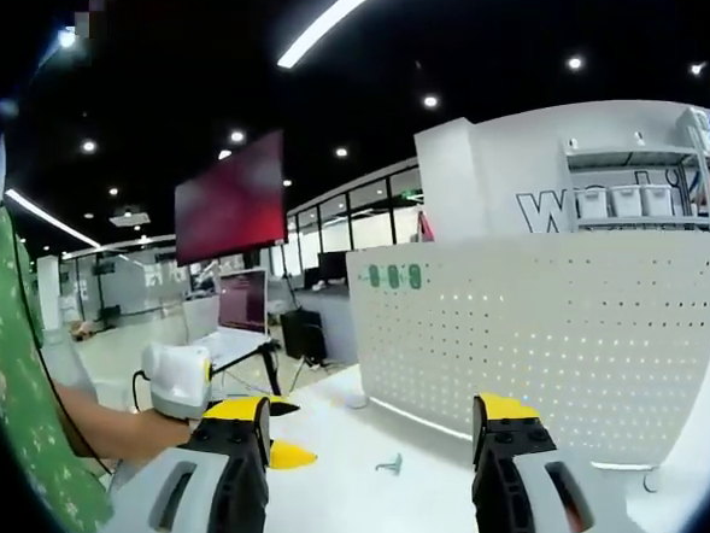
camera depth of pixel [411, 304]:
45 centimetres.
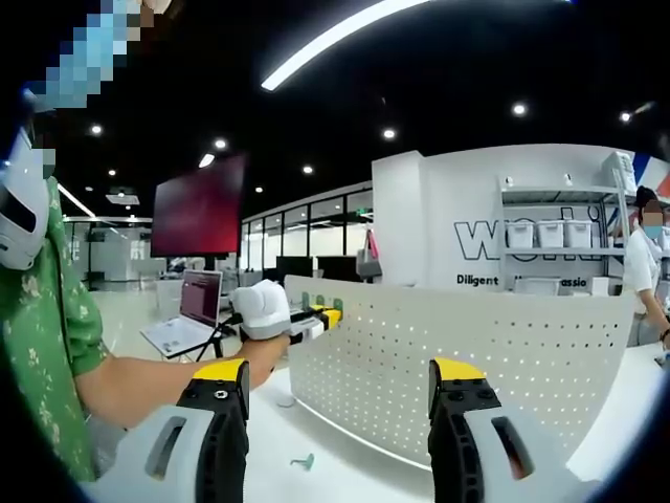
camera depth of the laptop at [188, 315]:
82 centimetres.
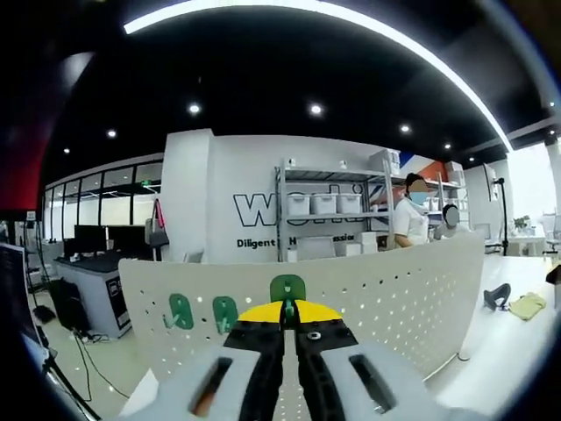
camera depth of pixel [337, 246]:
266 centimetres.
